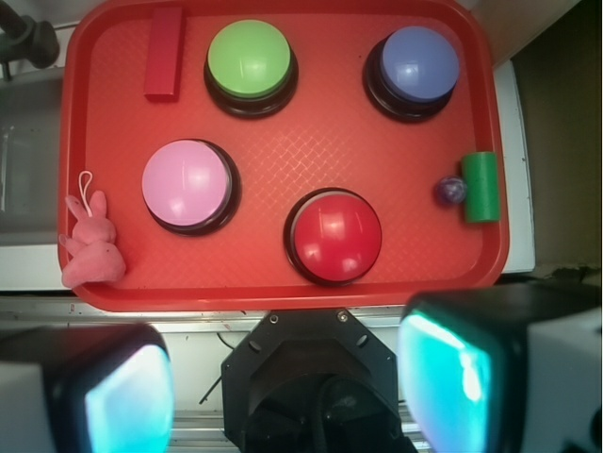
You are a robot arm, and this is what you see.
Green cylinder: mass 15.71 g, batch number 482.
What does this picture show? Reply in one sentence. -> A red tray seen from above holds four domed buttons in green, blue, pink and red, along with a pink rabbit toy, a red block, a green cylinder and a small purple ball, with a gripper at the bottom edge.
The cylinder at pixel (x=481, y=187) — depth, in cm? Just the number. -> 26.6
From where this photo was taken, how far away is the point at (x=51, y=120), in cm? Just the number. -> 29.2
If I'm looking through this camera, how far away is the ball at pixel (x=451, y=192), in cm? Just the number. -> 26.9
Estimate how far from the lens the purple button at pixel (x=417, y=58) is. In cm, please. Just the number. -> 26.4
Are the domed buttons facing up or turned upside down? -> Facing up
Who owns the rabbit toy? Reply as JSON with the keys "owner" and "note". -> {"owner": null, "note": "The photo can't show who owns the rabbit toy."}
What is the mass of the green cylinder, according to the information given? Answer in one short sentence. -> The green cylinder has a mass of 15.71 g.
